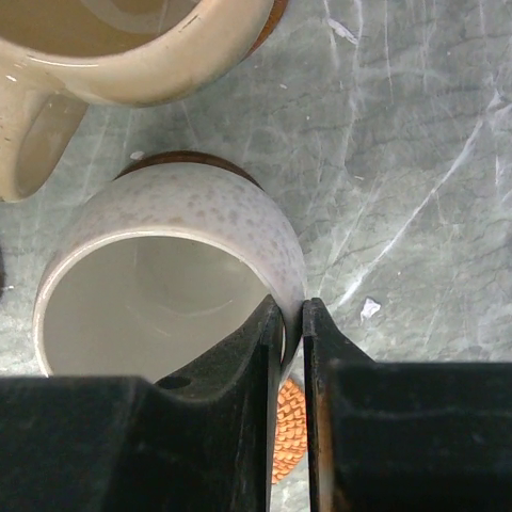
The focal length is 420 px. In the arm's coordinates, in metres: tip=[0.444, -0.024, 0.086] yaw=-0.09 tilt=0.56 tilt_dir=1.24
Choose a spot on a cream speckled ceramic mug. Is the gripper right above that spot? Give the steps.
Cream speckled ceramic mug: pixel (165, 268)
Going straight down, the gripper lands at: (283, 237)
Error right in the image ≈ -0.057 m
Error up in the image ≈ -0.006 m
Image right, in the arm's axes = (cos(yaw), sin(yaw)) = (cos(-0.09), sin(-0.09)) = (0.996, -0.090)
Image up, in the arm's axes = (-sin(yaw), cos(yaw)) = (0.090, 0.996)
Move = error right * image right + error up * image up = -0.057 * (0.996, -0.090) + (-0.006) * (0.090, 0.996) = (-0.057, -0.001) m
Target = tip + move = (0.444, -0.024) + (-0.057, -0.001) = (0.387, -0.025) m
Length of the move = sqrt((-0.057)^2 + (-0.001)^2) = 0.057 m
Lined up (within 0.02 m)? 0.057 >= 0.02, so no
